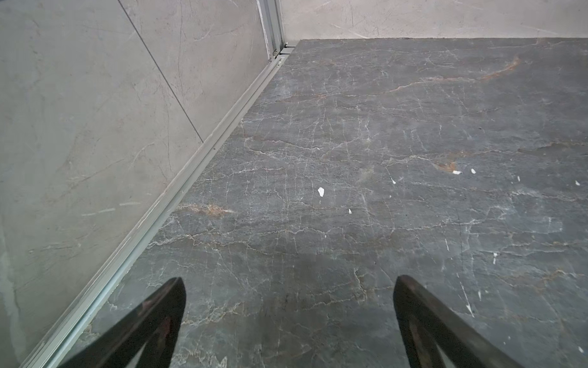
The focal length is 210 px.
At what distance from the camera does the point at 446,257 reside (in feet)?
0.556

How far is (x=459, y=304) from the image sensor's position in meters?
0.153

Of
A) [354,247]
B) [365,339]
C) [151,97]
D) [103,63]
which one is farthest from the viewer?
[151,97]

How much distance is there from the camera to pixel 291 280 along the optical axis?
0.583 feet

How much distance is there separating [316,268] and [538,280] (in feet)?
0.496

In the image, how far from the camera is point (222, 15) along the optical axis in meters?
0.335

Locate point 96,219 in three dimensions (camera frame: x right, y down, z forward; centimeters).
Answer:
(-22.5, 3.7, 24.1)

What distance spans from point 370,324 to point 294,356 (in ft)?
0.182

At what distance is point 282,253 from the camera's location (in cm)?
19.1

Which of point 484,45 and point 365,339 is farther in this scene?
point 484,45

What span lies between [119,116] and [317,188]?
237mm

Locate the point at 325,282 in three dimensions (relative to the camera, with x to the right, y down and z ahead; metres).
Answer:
(0.025, 0.072, 0.173)

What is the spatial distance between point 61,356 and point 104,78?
0.236m

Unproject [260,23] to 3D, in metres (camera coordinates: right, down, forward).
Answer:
(-0.070, -0.311, 0.426)

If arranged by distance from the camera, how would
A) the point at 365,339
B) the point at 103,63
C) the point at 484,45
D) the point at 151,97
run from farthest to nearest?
the point at 484,45
the point at 151,97
the point at 103,63
the point at 365,339

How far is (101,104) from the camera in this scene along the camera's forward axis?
0.720 ft

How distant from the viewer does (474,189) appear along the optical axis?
7.71 inches

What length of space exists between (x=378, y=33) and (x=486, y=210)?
36.2 centimetres

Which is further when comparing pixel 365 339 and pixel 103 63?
pixel 103 63

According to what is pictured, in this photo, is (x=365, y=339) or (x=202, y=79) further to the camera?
(x=202, y=79)

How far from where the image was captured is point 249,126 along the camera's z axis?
0.972ft

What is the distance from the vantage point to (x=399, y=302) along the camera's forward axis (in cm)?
9.5

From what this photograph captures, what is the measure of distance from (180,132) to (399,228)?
30.9cm
